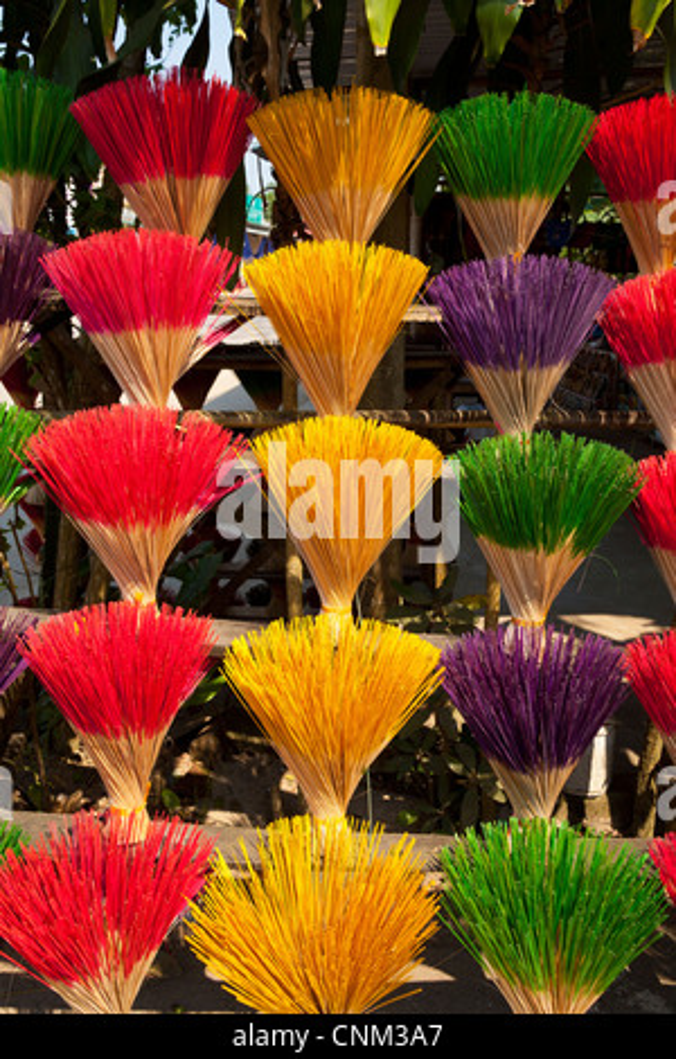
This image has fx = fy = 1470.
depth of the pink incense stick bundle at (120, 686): 93.6 in.
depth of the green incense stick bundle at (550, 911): 83.9 in.
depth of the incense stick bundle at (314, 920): 84.3 in.
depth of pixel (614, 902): 84.6 in.
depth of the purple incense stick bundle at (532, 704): 94.0 in.
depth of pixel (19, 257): 109.1 in.
